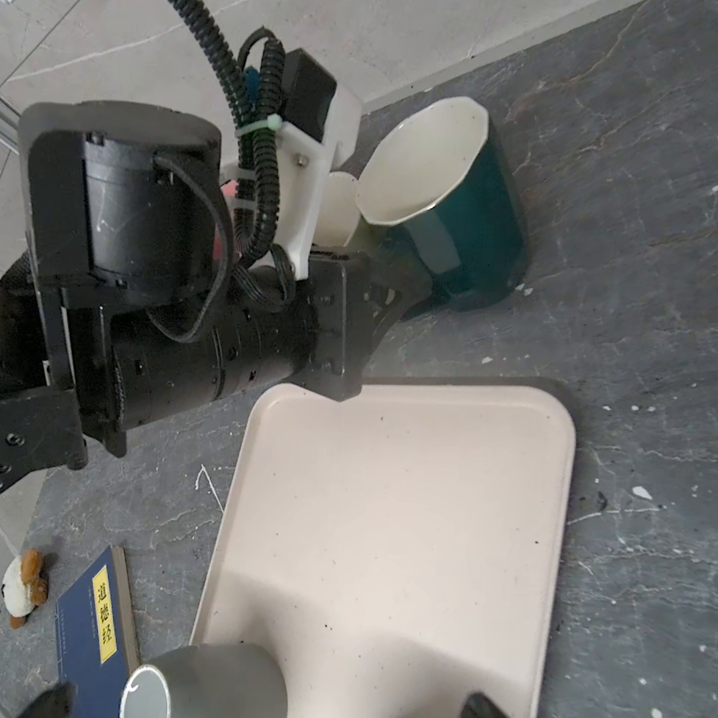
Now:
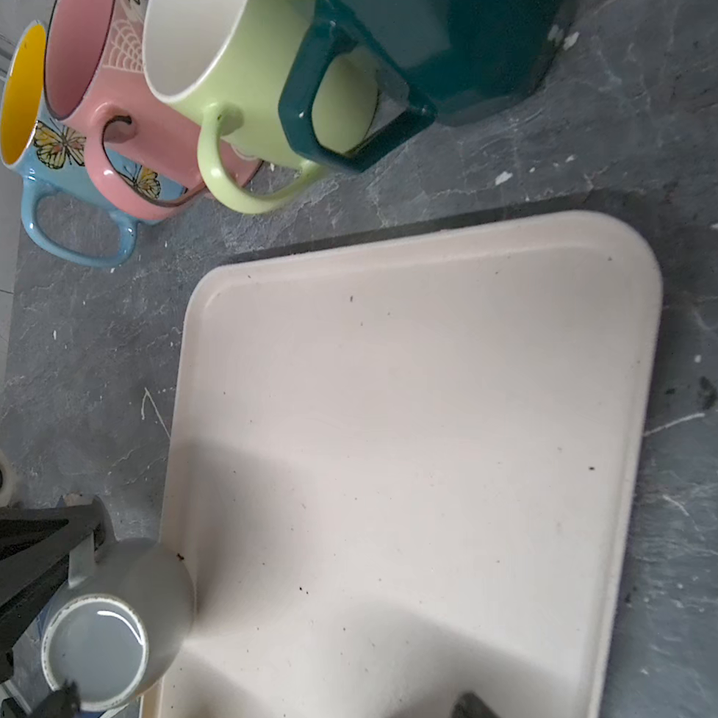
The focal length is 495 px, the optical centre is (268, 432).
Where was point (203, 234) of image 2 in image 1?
hidden
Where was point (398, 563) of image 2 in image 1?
[405, 605]
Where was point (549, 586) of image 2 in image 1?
[509, 620]
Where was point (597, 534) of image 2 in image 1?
[539, 585]
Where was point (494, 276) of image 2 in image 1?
[479, 417]
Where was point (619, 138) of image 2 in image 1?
[554, 350]
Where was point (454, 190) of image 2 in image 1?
[456, 361]
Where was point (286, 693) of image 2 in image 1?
[305, 712]
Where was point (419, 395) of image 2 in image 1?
[427, 488]
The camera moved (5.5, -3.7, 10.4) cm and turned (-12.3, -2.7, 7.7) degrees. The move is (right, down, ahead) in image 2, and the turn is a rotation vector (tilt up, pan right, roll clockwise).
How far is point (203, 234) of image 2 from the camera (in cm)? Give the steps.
Match in image 1: hidden, so can't triangulate
Depth by eye ≈ 36.9 cm
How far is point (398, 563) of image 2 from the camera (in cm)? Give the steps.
Match in image 1: (405, 605)
Lens distortion: small, but non-square pixels can throw off triangulation
Depth by eye ≈ 24.0 cm
